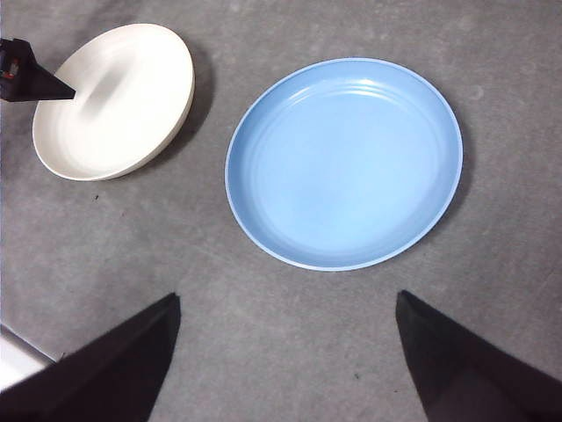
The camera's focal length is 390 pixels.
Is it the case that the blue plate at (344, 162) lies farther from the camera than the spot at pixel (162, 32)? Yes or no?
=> no
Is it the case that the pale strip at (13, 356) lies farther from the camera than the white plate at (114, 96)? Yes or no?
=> no
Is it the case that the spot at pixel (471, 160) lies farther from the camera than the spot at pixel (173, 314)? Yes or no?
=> yes
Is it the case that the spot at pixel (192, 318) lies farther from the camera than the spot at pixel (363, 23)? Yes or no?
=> no
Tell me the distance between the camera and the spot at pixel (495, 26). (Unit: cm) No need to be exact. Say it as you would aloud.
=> thirty-seven centimetres
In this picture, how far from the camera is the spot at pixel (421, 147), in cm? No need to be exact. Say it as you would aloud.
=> thirty-four centimetres
